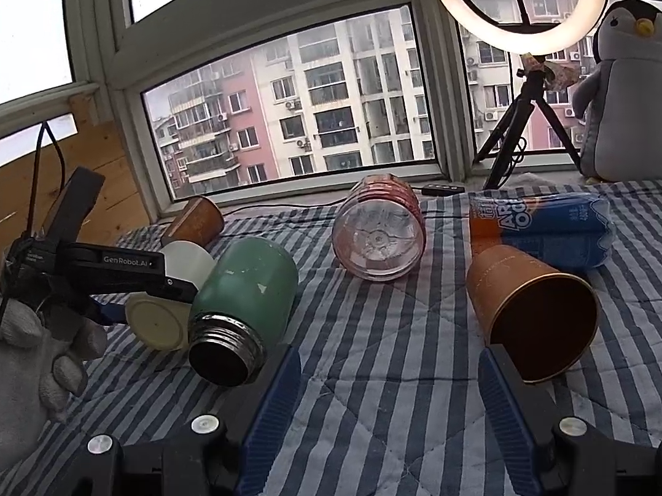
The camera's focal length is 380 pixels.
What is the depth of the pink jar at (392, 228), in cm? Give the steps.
Physical size ≈ 8.3 cm
Edges: (332, 228), (425, 228)
Size in the image = 425 - 332 = 93 px
Distance = focal length × physical size / size in the image = 380 × 8.3 / 93 = 33.9 cm
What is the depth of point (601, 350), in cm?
21.6
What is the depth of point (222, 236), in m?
0.535
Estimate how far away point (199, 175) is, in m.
0.777
